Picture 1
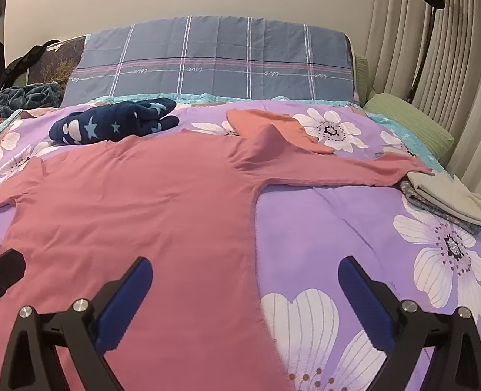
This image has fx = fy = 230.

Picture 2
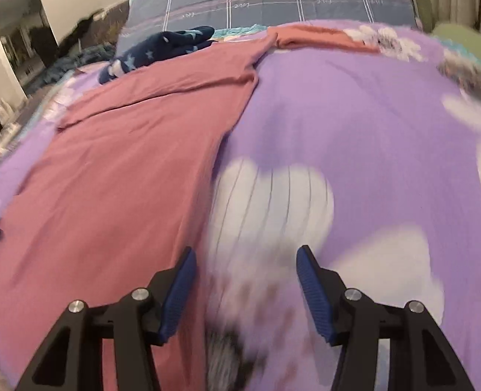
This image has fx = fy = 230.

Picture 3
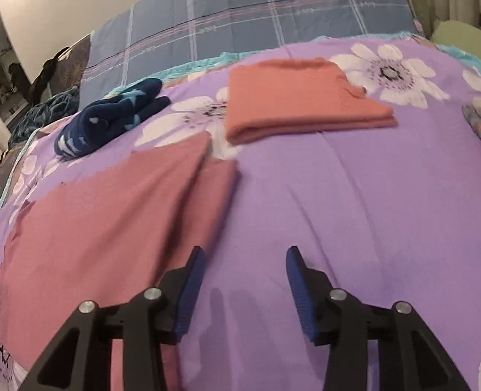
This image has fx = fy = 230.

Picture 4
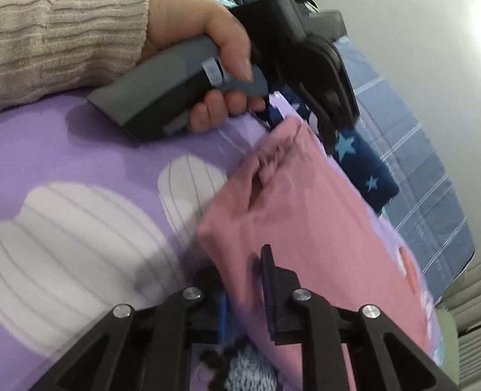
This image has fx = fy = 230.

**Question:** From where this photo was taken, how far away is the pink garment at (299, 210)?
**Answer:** Looks like 0.176 m.

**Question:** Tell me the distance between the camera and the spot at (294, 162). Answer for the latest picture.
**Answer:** Roughly 0.201 m.

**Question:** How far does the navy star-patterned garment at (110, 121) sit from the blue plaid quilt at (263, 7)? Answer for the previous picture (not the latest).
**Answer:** Roughly 0.706 m.

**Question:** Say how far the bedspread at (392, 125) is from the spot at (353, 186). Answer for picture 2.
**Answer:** approx 0.075 m

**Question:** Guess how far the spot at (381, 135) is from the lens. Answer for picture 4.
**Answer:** Estimated at 0.855 m.

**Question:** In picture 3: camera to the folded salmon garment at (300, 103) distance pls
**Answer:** Depth: 0.245 m.

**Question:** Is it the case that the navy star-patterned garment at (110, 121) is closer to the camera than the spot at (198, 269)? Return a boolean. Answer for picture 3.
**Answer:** false

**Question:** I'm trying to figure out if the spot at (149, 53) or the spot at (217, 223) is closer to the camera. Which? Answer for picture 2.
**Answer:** The closer one is the spot at (217, 223).

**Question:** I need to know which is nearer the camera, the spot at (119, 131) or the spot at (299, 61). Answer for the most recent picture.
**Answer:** It's the spot at (119, 131).

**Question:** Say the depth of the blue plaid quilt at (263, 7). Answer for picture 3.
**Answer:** 0.626 m, roughly.

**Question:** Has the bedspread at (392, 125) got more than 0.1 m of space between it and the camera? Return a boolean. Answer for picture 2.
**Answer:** true

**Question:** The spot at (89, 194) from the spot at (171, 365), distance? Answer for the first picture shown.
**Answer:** The distance is about 0.273 m.

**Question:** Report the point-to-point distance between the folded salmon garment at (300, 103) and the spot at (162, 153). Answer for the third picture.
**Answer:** roughly 0.168 m

